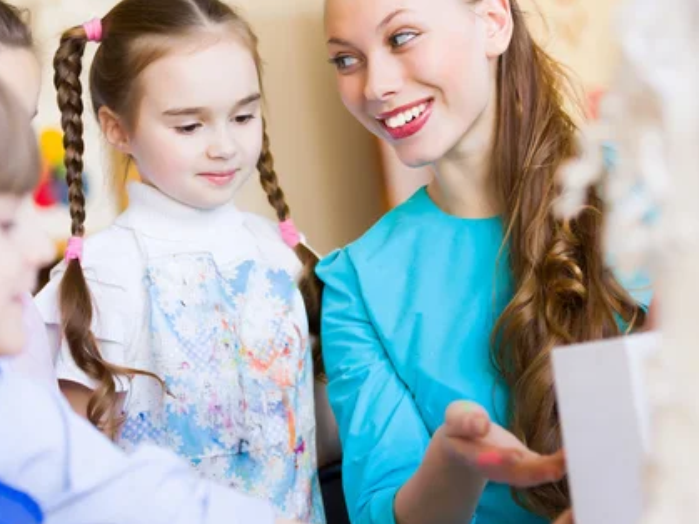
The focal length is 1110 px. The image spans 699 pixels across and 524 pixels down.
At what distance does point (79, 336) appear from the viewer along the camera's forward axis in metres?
1.43

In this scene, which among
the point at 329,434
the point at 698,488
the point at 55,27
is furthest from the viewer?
the point at 55,27

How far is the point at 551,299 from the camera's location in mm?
1290

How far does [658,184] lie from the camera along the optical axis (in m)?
0.61

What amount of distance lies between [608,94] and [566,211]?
0.07 metres

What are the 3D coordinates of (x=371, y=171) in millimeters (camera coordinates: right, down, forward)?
(62, -262, 3196)

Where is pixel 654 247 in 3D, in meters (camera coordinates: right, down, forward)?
(0.17, -0.01, 0.62)

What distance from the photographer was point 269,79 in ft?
9.99

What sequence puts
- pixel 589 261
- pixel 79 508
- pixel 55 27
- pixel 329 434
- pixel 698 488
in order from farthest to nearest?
1. pixel 55 27
2. pixel 329 434
3. pixel 589 261
4. pixel 79 508
5. pixel 698 488

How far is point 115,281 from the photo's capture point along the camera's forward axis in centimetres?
150

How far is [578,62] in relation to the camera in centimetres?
269

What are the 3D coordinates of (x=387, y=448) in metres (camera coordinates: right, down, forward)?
(0.05, 0.22, 1.32)

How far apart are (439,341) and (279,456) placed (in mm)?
273

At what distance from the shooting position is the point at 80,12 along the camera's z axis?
279cm

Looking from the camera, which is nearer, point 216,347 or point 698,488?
point 698,488

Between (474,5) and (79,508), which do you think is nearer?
(79,508)

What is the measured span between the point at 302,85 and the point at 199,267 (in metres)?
1.67

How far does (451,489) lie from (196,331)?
50 cm

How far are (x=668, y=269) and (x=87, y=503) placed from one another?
19.3 inches

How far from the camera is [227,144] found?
1502 millimetres

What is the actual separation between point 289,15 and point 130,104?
1.65 meters

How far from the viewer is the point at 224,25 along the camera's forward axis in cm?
158
